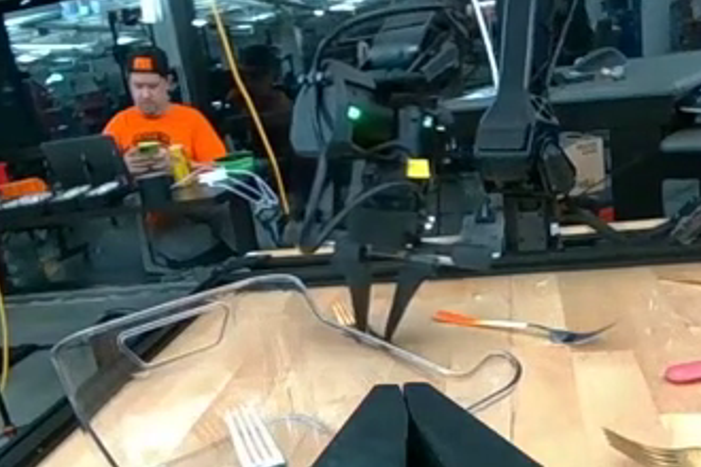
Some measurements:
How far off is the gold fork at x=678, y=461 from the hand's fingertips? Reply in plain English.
roughly 342 mm
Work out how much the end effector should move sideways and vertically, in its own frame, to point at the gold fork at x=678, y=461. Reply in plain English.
You'd move 184 mm to the right and 167 mm down.
